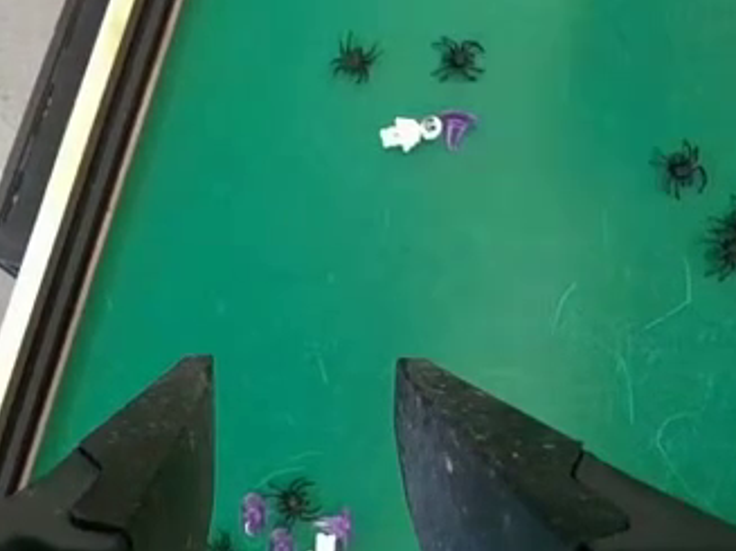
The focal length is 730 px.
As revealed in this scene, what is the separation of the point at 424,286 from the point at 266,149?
0.414 feet

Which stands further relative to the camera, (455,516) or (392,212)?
(392,212)

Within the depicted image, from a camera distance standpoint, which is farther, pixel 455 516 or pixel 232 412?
pixel 232 412

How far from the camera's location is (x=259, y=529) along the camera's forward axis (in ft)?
1.371

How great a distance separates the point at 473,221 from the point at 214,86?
0.179 metres

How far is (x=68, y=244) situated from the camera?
424mm

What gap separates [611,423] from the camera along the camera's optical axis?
44.0cm

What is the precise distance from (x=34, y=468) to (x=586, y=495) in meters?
0.422

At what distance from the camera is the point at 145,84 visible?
44.3cm

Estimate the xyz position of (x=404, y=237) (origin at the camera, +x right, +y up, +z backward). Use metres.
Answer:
(0.019, 0.023, -0.444)

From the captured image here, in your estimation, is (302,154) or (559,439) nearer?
(559,439)

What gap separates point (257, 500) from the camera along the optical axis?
42.1 cm

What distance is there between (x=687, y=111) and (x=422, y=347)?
8.24 inches

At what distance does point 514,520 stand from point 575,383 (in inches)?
15.07

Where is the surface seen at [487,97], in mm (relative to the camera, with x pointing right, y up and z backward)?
(69, 108, -456)

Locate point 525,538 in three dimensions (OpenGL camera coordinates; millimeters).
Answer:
(14, -25, -72)

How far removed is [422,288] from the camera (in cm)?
44.1

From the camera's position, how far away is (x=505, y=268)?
44.6 centimetres

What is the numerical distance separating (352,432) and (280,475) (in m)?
0.049

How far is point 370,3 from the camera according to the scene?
0.459 meters

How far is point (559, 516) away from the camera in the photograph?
6.7 centimetres
